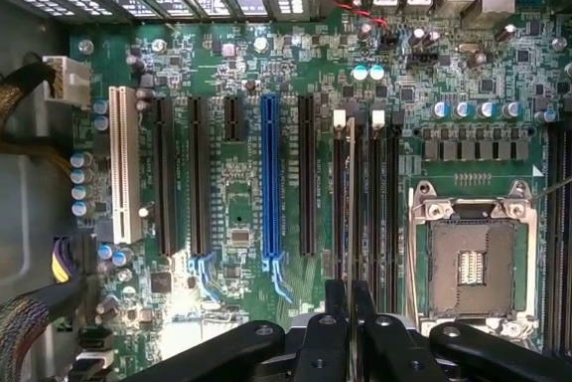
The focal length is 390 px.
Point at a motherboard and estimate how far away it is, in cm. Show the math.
Location: (261, 163)
Edges: (73, 193), (553, 161)
Apparent span = √((553 − 73)² + (193 − 161)²) = 481 px
Physical span ≈ 27.4 cm
Distance = focal length × physical span / apparent span = 390 × 27.4 / 481 = 22.2 cm
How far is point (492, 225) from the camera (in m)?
0.225
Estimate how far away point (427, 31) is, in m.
0.221
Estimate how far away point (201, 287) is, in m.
0.230
